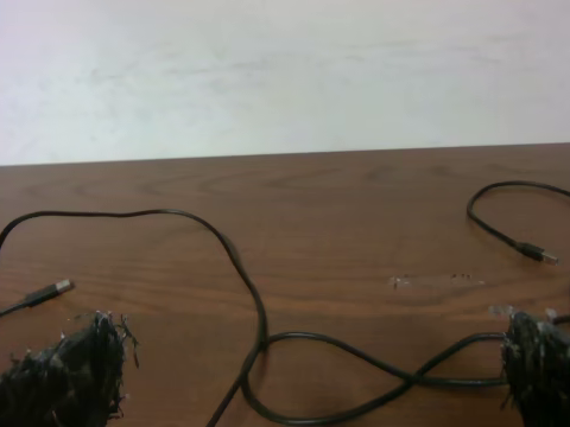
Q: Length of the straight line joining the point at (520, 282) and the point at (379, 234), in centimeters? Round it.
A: 14 centimeters
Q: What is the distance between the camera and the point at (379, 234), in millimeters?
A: 405 millimeters
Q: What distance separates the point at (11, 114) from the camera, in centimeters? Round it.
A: 67 centimeters
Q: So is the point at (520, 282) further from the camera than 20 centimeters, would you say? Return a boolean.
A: true
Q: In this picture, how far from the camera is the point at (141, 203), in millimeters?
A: 531 millimeters
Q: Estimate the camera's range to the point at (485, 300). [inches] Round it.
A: 12 inches
